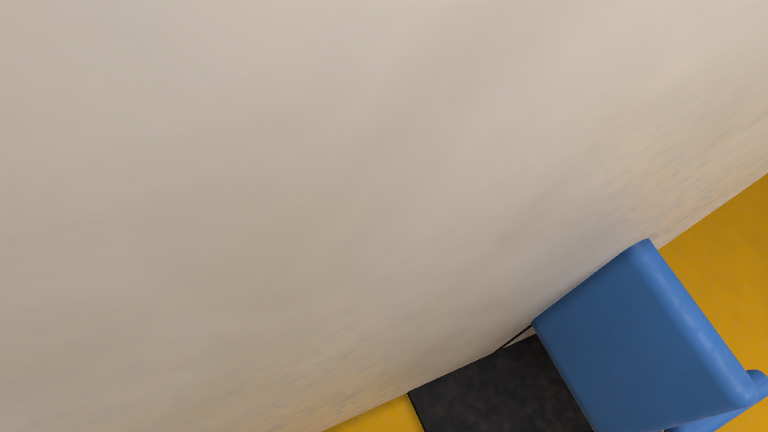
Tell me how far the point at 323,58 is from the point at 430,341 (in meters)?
1.09

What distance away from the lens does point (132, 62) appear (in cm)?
25.3

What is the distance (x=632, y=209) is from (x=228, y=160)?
0.89m

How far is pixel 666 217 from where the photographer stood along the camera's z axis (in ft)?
4.16

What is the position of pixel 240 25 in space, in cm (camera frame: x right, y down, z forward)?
(-7.1, -9.4, 26.2)

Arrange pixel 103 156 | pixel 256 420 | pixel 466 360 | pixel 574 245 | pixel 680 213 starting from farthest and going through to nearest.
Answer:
pixel 466 360
pixel 680 213
pixel 256 420
pixel 574 245
pixel 103 156

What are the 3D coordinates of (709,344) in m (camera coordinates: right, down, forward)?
(0.784, 0.310, 1.286)

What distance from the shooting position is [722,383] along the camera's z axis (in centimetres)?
126.3

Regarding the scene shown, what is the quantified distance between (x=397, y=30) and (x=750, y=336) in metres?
3.02

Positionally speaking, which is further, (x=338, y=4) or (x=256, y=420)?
(x=256, y=420)

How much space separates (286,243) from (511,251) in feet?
1.64

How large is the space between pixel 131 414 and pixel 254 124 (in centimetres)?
59.0

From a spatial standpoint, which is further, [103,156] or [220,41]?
[103,156]

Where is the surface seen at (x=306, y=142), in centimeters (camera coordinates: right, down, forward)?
(-5.4, -5.1, 37.0)

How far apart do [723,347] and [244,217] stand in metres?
1.30

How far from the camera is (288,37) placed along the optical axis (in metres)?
0.28

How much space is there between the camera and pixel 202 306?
0.53 meters

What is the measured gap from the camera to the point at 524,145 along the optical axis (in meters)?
0.54

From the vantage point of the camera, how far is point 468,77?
1.277 feet

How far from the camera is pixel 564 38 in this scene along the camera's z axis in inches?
15.79

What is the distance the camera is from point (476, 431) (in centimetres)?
206.1

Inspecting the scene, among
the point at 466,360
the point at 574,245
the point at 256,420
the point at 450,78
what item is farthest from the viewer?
the point at 466,360
